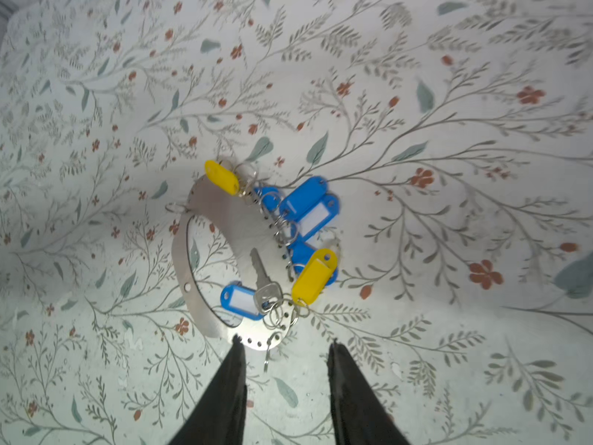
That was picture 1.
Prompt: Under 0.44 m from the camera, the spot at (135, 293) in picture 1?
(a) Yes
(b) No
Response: a

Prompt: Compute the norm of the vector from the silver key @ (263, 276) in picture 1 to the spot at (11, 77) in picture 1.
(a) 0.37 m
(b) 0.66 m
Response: b

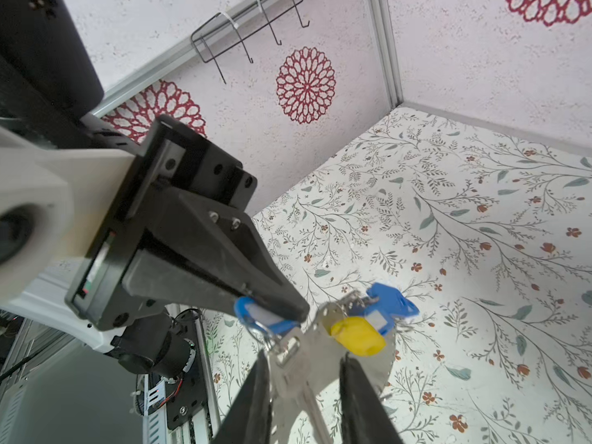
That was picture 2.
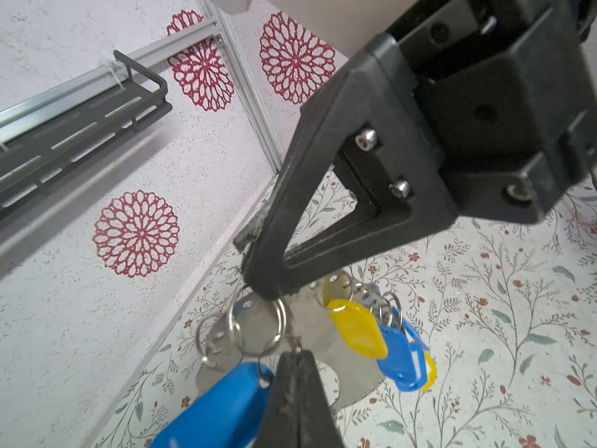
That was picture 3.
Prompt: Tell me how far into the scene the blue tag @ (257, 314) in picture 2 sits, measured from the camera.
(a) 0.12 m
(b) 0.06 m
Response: a

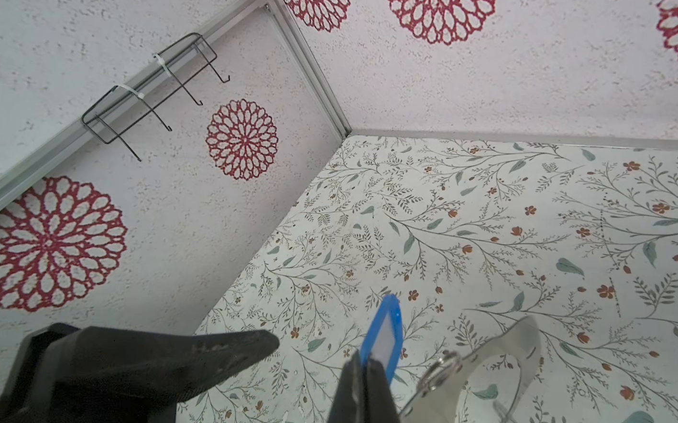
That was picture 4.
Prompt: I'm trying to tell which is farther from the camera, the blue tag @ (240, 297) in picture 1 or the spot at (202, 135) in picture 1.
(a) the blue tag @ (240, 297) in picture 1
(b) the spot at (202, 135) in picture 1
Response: b

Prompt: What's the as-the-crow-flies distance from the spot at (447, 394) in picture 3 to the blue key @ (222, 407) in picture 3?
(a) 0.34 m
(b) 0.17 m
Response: a

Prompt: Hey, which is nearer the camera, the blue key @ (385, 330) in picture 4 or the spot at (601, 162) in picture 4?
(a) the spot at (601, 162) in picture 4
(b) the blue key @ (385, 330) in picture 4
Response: b

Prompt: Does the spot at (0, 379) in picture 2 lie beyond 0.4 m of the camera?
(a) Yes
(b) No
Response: a

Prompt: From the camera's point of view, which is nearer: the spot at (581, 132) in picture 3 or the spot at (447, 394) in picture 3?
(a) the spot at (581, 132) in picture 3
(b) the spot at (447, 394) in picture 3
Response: a

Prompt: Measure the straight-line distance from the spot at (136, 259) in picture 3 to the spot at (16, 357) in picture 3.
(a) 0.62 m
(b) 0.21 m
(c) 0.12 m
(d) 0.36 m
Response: b

